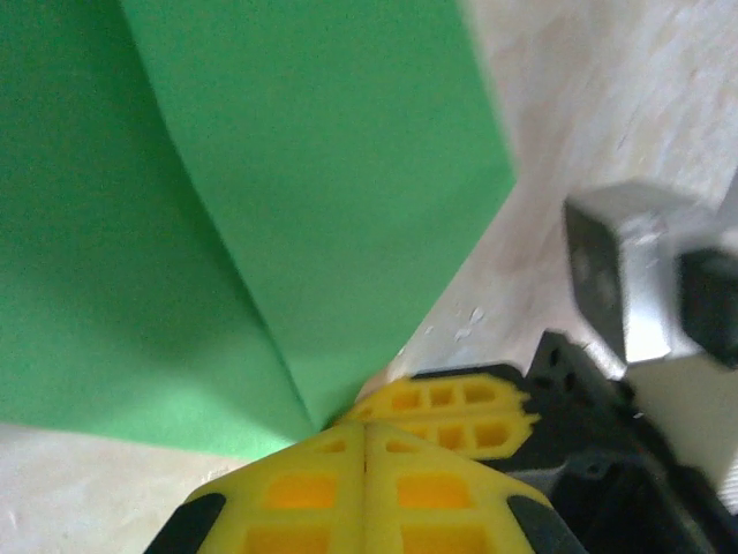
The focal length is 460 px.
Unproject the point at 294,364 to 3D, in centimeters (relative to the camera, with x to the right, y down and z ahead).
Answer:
(-1.9, 2.3, 12.7)

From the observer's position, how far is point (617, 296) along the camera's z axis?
11.6 cm

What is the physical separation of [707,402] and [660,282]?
3.6cm

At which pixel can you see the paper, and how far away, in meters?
(290,208), 0.105 meters

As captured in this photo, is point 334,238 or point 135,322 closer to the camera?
point 135,322

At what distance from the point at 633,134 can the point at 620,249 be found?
0.163m

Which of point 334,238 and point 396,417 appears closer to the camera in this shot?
point 334,238

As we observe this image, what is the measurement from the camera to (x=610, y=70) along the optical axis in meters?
0.189

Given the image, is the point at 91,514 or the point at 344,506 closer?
the point at 344,506

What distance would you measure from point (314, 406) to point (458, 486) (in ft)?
0.247

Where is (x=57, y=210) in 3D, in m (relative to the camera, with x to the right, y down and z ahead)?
(-0.051, -0.012, 0.076)

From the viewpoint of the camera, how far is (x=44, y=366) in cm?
8.3

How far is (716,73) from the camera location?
287mm

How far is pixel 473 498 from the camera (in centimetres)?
6.5

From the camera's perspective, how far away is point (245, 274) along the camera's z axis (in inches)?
4.13

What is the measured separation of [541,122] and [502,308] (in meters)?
0.080

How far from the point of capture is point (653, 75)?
221mm

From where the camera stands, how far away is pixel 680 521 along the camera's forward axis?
10.9 cm
